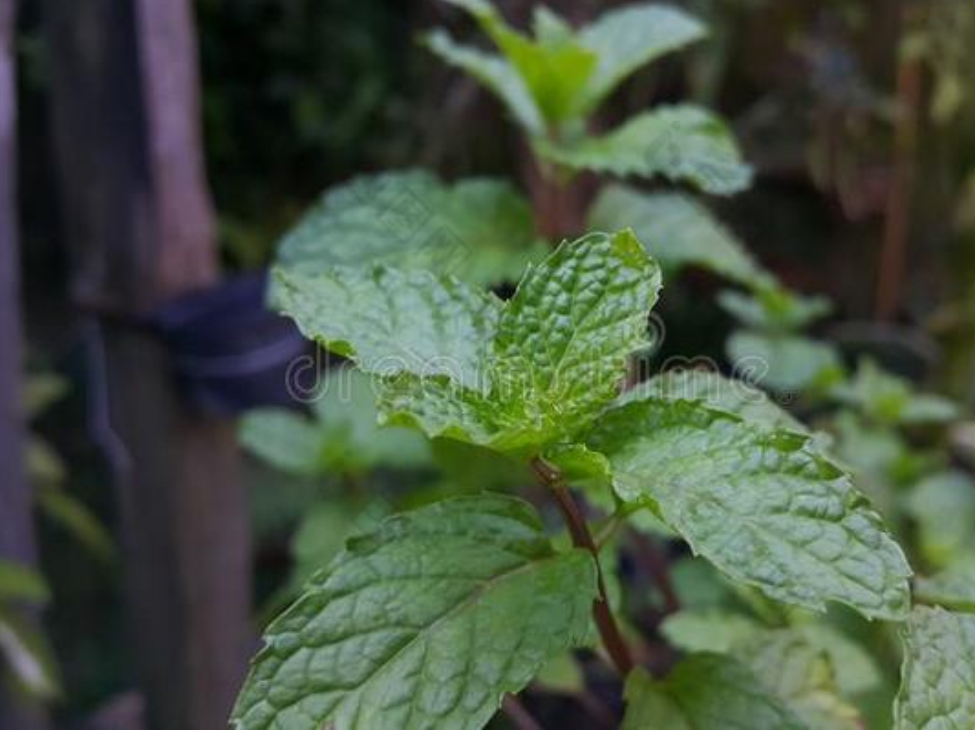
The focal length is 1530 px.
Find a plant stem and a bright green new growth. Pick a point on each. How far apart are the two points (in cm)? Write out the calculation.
Plant stem: at (586, 544), depth: about 20.7 cm
Bright green new growth: at (489, 341), depth: about 21.4 cm
Gap in the image plane: about 3.1 cm
Depth gap = 21.4 - 20.7 = 0.7 cm
Distance = sqrt(gap in the image plane^2 + depth gap^2) = sqrt(3.1^2 + 0.7^2) = 3.2 cm
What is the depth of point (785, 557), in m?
0.183
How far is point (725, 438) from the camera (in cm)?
19.8
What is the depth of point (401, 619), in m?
0.193
